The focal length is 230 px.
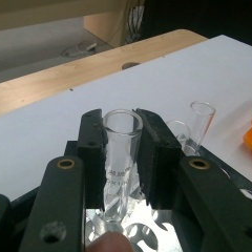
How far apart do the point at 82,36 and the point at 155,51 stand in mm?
1736

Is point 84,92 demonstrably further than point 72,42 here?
No

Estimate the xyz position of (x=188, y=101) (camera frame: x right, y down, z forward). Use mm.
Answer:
(89, -36, 345)

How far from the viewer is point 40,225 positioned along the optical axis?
0.162 feet

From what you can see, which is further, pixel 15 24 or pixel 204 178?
pixel 15 24

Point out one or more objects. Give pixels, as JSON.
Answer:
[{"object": "clear glass test tube", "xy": [122, 152]}]

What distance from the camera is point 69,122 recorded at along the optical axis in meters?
0.279

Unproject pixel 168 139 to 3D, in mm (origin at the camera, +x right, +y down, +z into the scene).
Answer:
(15, 5, 86)

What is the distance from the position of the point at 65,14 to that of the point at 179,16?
0.719m

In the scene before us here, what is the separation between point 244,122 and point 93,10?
1.544 m

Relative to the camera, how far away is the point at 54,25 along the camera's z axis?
2165mm

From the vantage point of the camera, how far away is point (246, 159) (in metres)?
0.276

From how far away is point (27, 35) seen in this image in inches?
77.01

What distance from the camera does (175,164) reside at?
8.3 centimetres

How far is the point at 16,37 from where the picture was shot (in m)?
1.899

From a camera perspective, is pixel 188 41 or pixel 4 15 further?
pixel 4 15

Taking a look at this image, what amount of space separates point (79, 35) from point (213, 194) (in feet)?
7.267

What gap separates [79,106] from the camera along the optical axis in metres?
0.304
